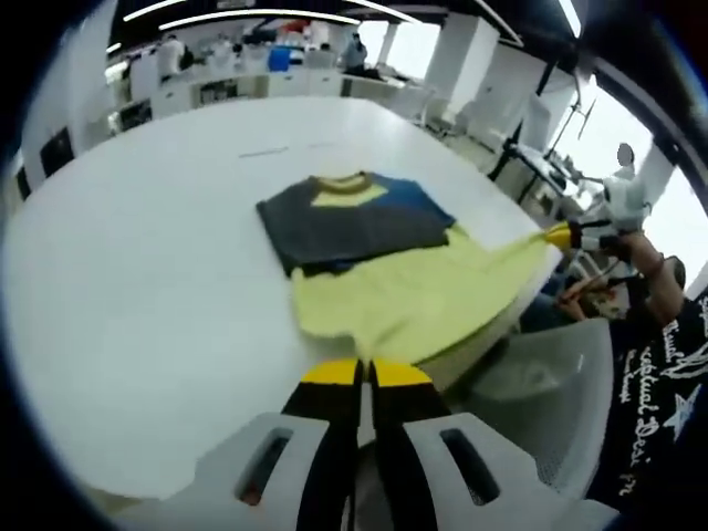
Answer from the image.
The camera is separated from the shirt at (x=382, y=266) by 0.33 metres.
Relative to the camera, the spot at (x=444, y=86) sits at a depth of 3.20 metres.
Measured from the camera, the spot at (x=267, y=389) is 0.19 metres away.
